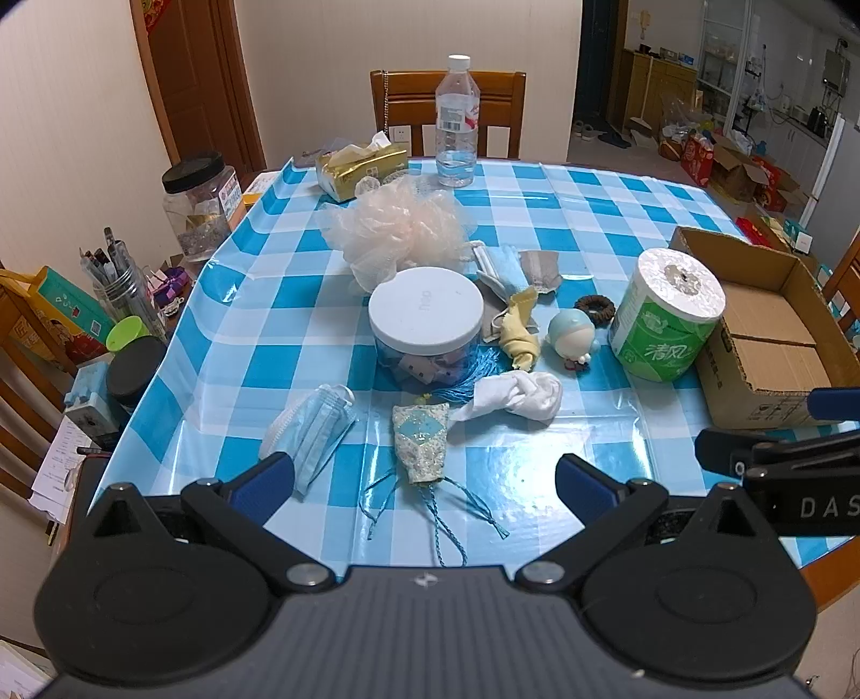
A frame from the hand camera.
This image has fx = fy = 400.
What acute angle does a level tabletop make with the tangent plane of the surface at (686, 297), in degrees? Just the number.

1

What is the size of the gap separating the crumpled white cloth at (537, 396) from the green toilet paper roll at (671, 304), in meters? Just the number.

0.087

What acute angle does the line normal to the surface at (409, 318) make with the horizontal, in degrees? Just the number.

90

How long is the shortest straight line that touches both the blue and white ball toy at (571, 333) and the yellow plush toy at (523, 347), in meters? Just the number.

0.010

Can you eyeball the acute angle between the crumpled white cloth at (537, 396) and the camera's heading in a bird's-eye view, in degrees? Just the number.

86

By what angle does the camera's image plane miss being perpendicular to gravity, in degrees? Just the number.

40

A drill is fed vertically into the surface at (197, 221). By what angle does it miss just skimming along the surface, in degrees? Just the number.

5

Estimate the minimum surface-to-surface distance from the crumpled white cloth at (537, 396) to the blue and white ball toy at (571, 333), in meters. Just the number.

0.040

